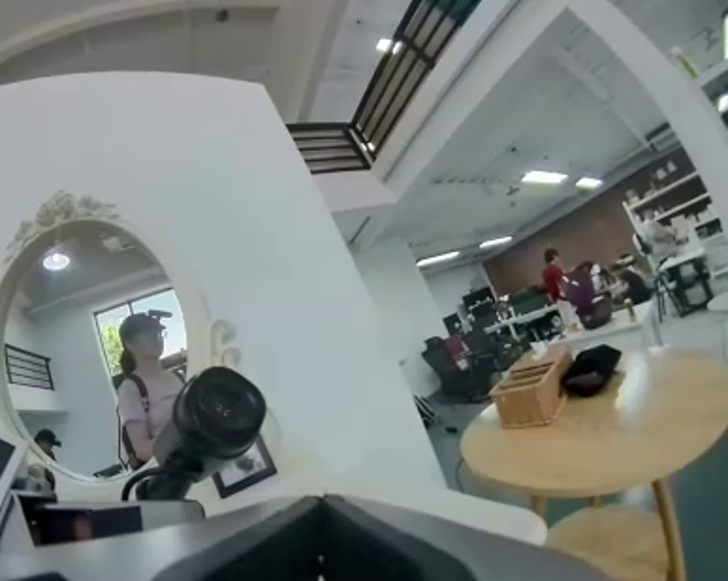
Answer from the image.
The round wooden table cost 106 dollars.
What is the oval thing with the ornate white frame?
It is a mirror.

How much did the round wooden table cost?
106 dollars

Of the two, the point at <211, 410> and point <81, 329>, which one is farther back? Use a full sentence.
Comparing point <81, 329> and the point at <211, 410>, the more distant object is point <81, 329>.

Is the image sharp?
No, it's somewhat soft and blurry.

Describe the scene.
A tilted wide-angle view shows a bright, open indoor space with white walls and a railed upper level. On the left, an ornate oval mirror reflects a person wearing a cap, with a black cylindrical device in front of it. On the right is a round wooden table, with people gathered around white tables in the background.

